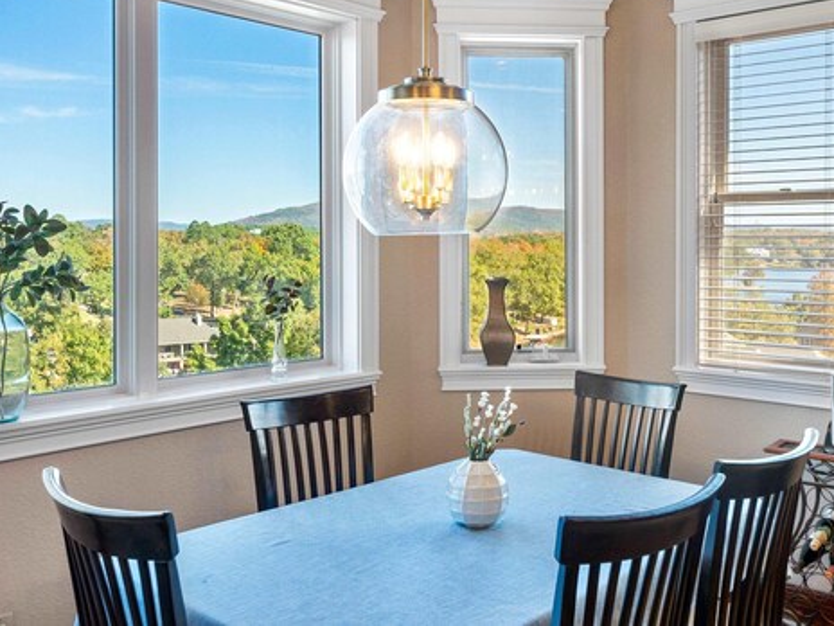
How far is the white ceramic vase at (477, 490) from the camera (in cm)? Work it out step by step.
Endpoints: (477, 460), (477, 529)
True size ≈ 16.8 cm
Apparent size = 529 − 460 = 69 px
Focal length ≈ 860 px
Distance from the camera = focal length × true size ÷ apparent size = 860 × 16.8 ÷ 69 = 209.4 cm
